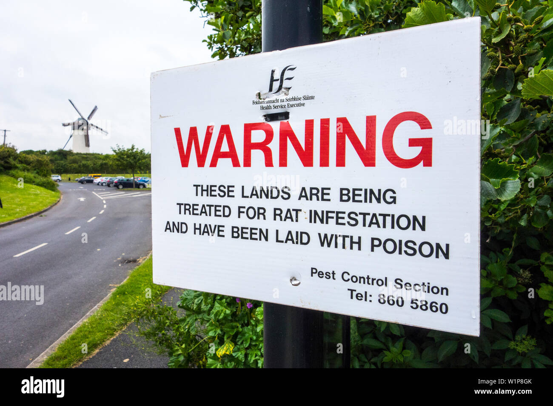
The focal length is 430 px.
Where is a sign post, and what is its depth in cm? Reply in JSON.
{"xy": [325, 180], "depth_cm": 84.8}
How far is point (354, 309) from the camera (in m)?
0.83
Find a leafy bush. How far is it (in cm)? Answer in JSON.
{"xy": [206, 331], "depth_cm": 144.4}
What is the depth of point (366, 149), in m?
0.82
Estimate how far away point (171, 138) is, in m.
0.94
